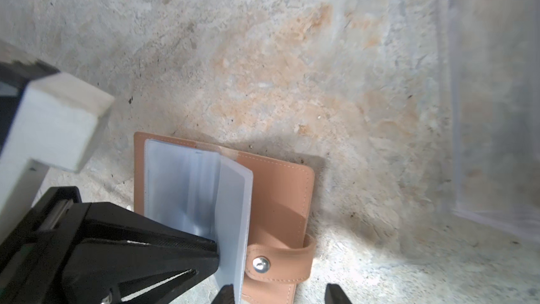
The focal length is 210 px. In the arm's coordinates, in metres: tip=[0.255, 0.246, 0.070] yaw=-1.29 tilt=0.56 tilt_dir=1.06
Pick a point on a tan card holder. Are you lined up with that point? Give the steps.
Tan card holder: pixel (282, 194)
Spot straight below the gripper: (308, 254)
Error right in the picture ≈ -0.019 m
Error up in the picture ≈ 0.034 m
Picture right, in the arm's axes = (cos(yaw), sin(yaw)) = (cos(-1.29), sin(-1.29)) = (0.277, -0.961)
Picture up, in the arm's axes = (-sin(yaw), cos(yaw)) = (0.961, 0.277)
Move = error right · picture right + error up · picture up = -0.019 · (0.277, -0.961) + 0.034 · (0.961, 0.277) = (0.027, 0.028) m
New position = tip + move = (0.255, 0.246) + (0.027, 0.028) = (0.282, 0.274) m
Distance to move = √(0.027² + 0.028²) = 0.039 m
Lined up (within 0.02 m)? 0.039 ≥ 0.02, so no
